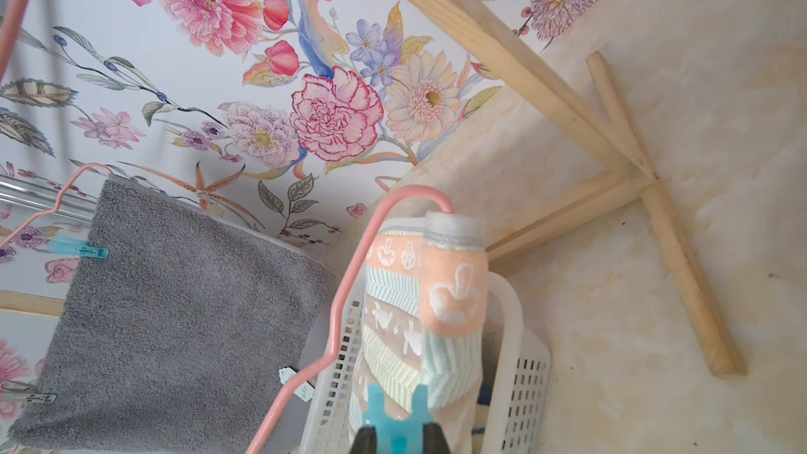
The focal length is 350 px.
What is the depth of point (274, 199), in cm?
64.4
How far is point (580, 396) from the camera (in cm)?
28.0
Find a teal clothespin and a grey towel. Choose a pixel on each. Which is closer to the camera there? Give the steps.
Teal clothespin: pixel (78, 245), depth ≈ 43.0 cm
Grey towel: pixel (186, 319), depth ≈ 51.5 cm
Depths: 43.0 < 51.5
Closer: teal clothespin
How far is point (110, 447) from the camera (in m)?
0.51
